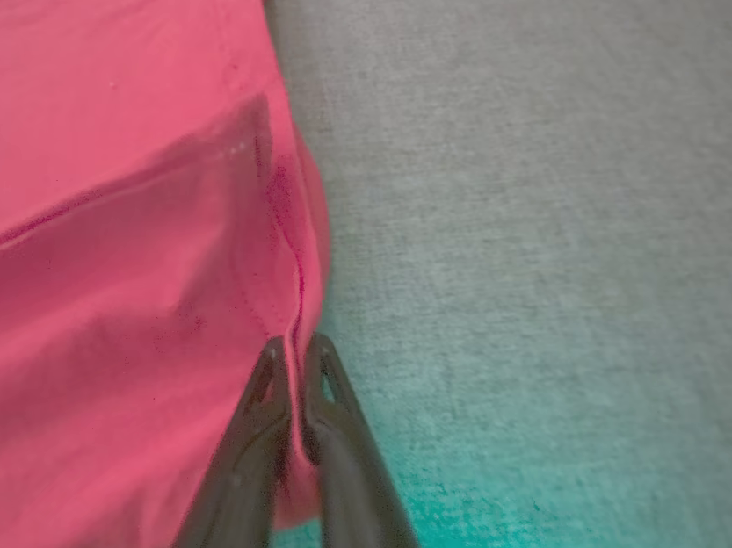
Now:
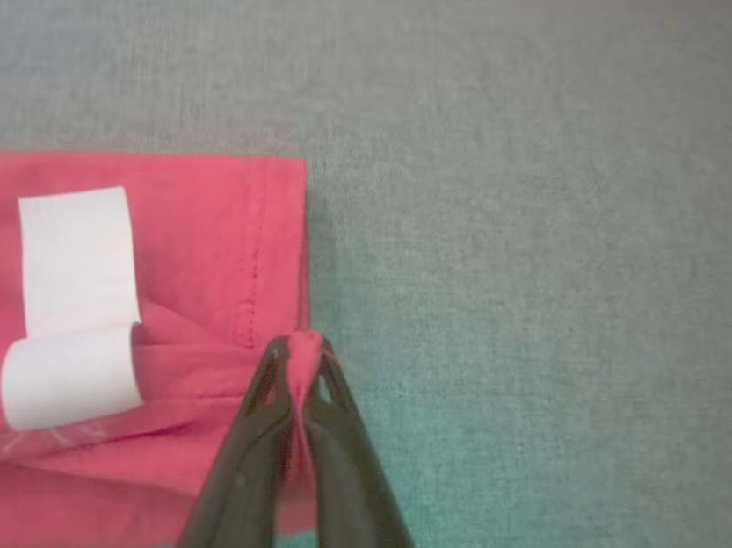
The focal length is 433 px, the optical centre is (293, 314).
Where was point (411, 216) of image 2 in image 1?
[629, 163]
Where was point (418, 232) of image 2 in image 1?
[644, 178]
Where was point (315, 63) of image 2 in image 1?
[457, 36]
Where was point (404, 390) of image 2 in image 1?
[705, 363]
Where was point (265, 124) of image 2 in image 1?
[426, 99]
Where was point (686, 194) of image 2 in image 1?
out of view
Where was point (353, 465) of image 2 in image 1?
on the gripper
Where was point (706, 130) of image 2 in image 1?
out of view
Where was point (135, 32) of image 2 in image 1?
hidden
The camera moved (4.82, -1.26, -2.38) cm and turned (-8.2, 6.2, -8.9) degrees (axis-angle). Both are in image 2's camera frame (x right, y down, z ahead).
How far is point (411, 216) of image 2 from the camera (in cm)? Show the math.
In image 1: (629, 163)
Lens distortion: too large to triangulate
Estimated depth ~ 14.6 cm
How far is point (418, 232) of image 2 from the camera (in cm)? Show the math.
In image 1: (644, 178)
Lens distortion: too large to triangulate
Estimated depth ~ 14.5 cm
